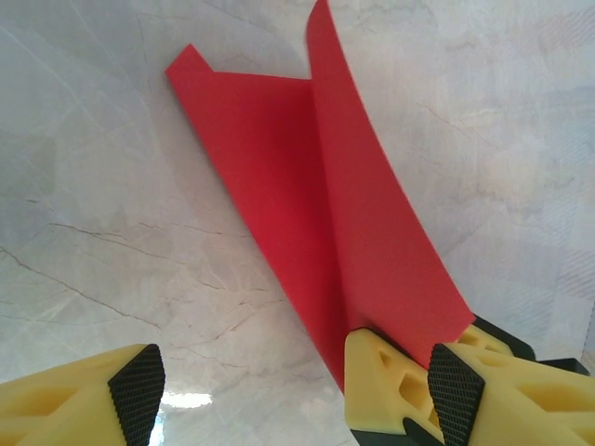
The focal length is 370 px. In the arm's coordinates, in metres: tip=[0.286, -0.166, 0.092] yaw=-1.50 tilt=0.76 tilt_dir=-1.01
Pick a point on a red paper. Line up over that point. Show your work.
Red paper: at (292, 146)
Where the gripper would land: (177, 293)
Gap right in the picture ≈ 0.055 m
Gap up in the picture ≈ 0.061 m
Picture right, in the arm's axes = (cos(yaw), sin(yaw)) = (cos(-1.50), sin(-1.50)) = (0.071, -0.997)
Picture up, in the arm's axes = (-sin(yaw), cos(yaw)) = (0.997, 0.071)
Move = gap right * picture right + gap up * picture up = 0.055 * (0.071, -0.997) + 0.061 * (0.997, 0.071) = (0.065, -0.051) m
New position = tip + move = (0.286, -0.166) + (0.065, -0.051) = (0.351, -0.217) m
Length of the move = sqrt(0.065^2 + (-0.051)^2) = 0.083 m
Lined up before moving (within 0.02 m)? 0.083 >= 0.02, so no
